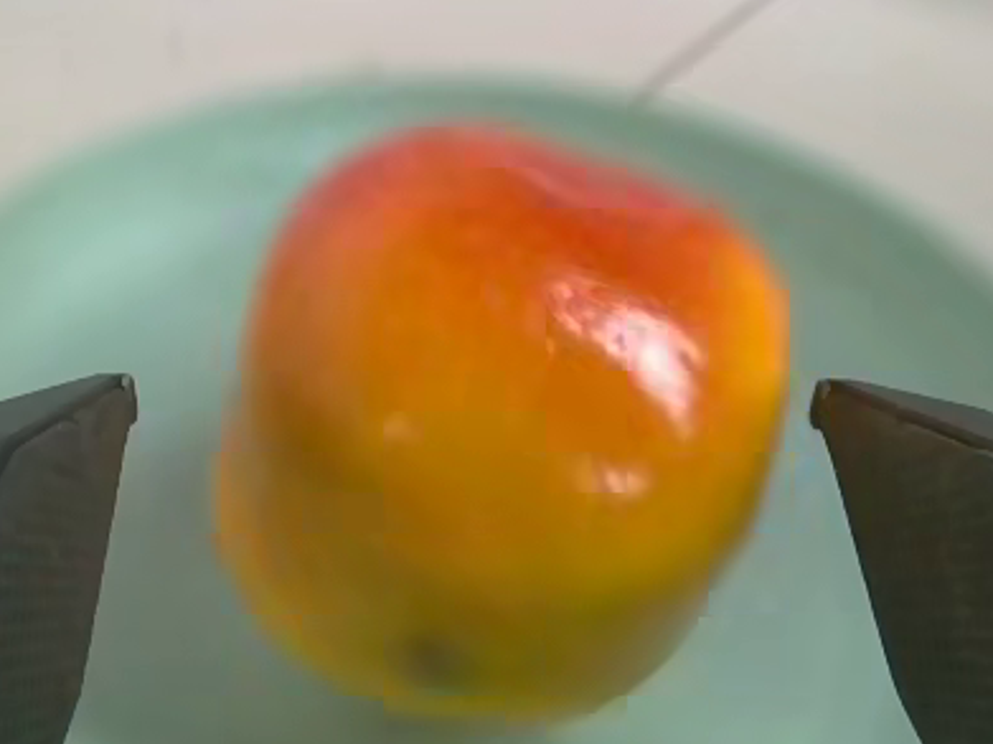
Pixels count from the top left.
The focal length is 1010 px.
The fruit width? Probably around 2.1 inches.
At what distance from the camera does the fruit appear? It's roughly 3.5 inches from the lens.
